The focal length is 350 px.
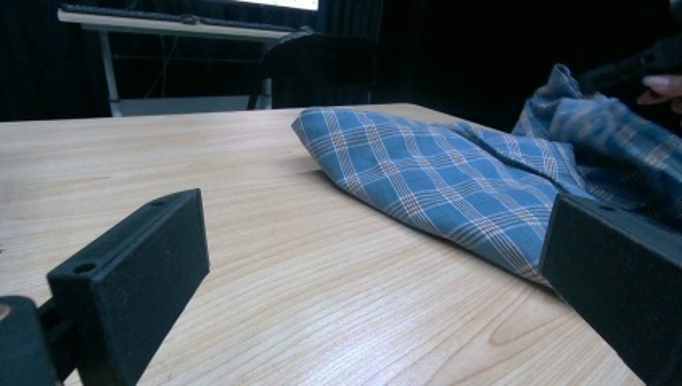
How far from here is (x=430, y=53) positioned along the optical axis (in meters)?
1.421

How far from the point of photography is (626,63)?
401 millimetres

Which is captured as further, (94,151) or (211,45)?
(211,45)

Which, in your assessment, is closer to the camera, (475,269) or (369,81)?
(475,269)

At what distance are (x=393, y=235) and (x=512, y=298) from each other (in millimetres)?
87

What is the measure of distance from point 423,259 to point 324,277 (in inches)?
2.76

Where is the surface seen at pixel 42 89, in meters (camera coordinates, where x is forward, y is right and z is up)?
(1.662, -1.432, 0.500)

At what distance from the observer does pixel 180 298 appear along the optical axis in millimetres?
80

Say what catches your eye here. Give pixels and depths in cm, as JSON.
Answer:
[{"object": "plaid cloth", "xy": [449, 182], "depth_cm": 27.4}]

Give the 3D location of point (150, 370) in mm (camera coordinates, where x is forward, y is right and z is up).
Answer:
(142, -78, -72)

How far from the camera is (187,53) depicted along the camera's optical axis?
6.139 ft

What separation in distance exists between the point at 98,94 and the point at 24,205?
194.0 centimetres

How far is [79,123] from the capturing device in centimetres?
41.4

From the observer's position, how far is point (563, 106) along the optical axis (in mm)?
420

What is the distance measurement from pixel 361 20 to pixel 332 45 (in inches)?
37.94

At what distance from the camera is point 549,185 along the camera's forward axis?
0.289 metres

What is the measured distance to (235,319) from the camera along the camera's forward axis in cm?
17.0

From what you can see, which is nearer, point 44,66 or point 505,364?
point 505,364
